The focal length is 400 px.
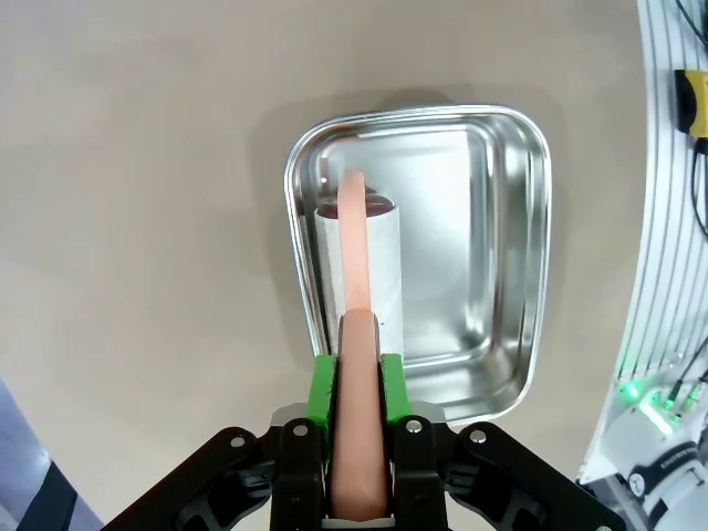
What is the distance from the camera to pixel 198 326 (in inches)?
10.48

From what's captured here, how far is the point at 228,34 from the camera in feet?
0.64

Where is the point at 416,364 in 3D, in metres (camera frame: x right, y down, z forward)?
(0.045, 0.066, 0.276)

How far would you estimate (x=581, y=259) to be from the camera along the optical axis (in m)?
0.26

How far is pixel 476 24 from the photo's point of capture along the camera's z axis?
7.67 inches

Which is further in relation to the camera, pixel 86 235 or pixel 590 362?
pixel 590 362

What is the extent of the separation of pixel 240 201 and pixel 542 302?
18.3 cm

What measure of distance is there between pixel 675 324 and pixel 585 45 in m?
0.48

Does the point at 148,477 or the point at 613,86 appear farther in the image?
the point at 148,477

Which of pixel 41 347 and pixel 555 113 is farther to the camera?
pixel 41 347

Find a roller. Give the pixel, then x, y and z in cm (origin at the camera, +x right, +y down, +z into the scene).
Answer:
(356, 260), at (0.2, -0.5, 16.7)

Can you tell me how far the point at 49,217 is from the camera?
0.23m

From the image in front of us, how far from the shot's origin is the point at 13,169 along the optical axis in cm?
21.4

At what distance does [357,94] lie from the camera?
0.21 metres

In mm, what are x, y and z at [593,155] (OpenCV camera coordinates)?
(160, -77, 226)

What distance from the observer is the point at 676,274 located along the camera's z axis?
426mm

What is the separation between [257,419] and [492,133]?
0.876ft

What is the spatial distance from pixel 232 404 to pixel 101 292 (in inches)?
5.21
